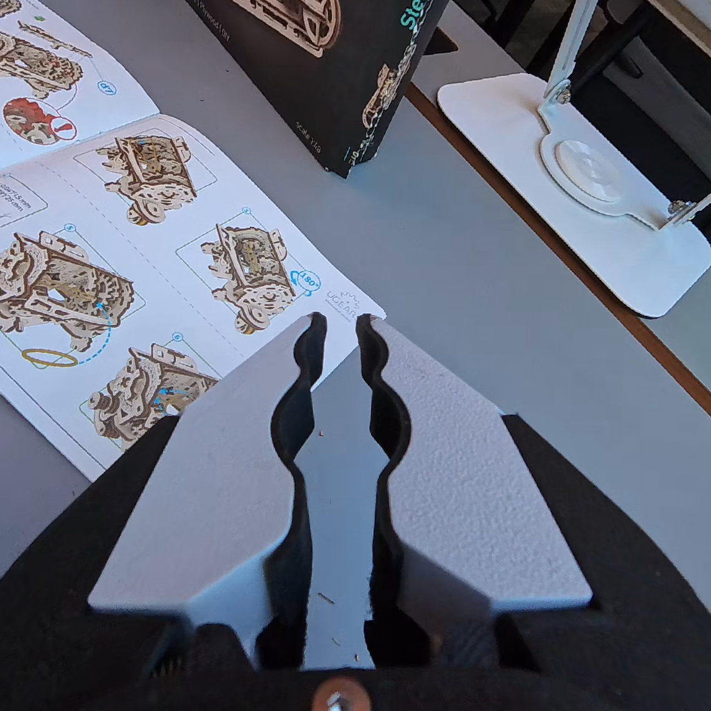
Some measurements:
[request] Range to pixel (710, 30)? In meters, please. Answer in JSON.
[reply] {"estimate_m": 0.242}
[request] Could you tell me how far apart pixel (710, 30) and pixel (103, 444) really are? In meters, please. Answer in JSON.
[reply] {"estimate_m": 0.321}
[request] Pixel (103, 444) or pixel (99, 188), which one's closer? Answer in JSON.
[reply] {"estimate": "pixel (103, 444)"}
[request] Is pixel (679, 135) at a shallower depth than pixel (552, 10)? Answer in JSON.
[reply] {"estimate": true}
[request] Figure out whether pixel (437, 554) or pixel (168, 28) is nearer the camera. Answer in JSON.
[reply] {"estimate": "pixel (437, 554)"}
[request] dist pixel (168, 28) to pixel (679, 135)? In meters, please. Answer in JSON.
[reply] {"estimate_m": 1.163}
